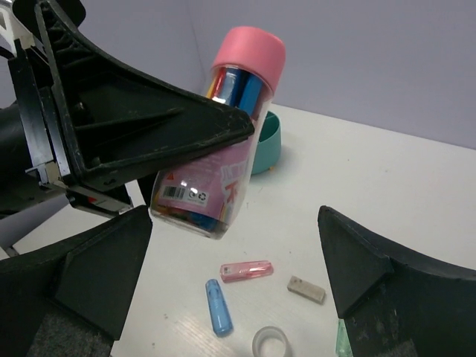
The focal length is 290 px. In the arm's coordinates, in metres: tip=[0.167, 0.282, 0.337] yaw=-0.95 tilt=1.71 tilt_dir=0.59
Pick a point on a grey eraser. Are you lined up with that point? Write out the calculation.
Grey eraser: at (300, 286)
Going straight down, the gripper lands at: (233, 213)
Gap right in the picture: about 0.032 m
Gap up in the picture: about 0.119 m (measured in the arm's xy plane; from this camera angle, the point appears below the landing spot)
Picture right, in the arm's axes = (cos(yaw), sin(yaw)) = (cos(-0.95), sin(-0.95)) = (0.582, -0.813)
Picture up, in the arm's axes = (-sin(yaw), cos(yaw)) = (0.813, 0.582)
Move = gap right * picture right + gap up * picture up = 0.032 * (0.582, -0.813) + 0.119 * (0.813, 0.582) = (0.115, 0.043) m
Goal = tip + move = (0.167, 0.282) + (0.115, 0.043) = (0.282, 0.325) m
Distance to move = sqrt(0.115^2 + 0.043^2) = 0.123 m
Lined up (within 0.02 m)? 0.123 >= 0.02, so no
